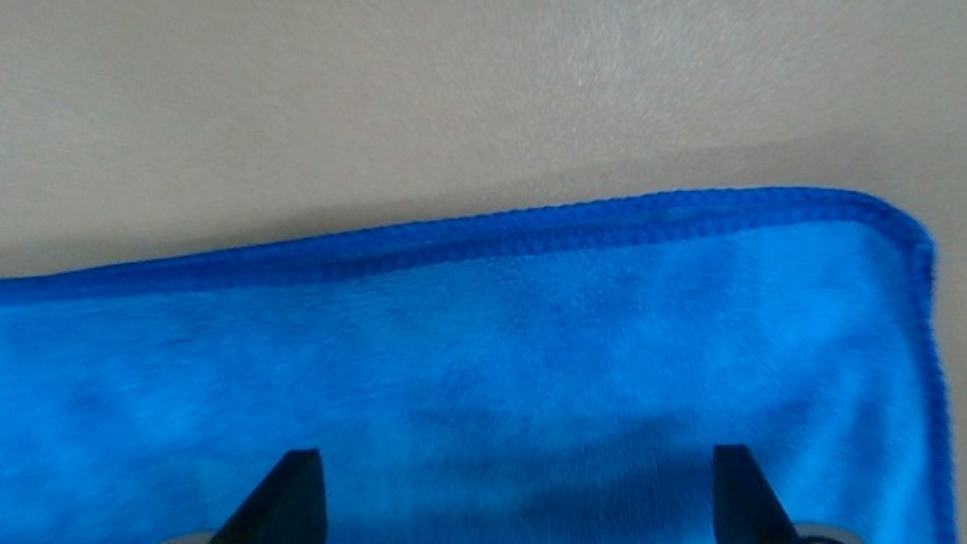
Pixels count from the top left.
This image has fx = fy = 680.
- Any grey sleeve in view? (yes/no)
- no
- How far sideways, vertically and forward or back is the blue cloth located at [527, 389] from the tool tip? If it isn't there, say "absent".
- right 0.2 cm; up 1.8 cm; forward 0.2 cm
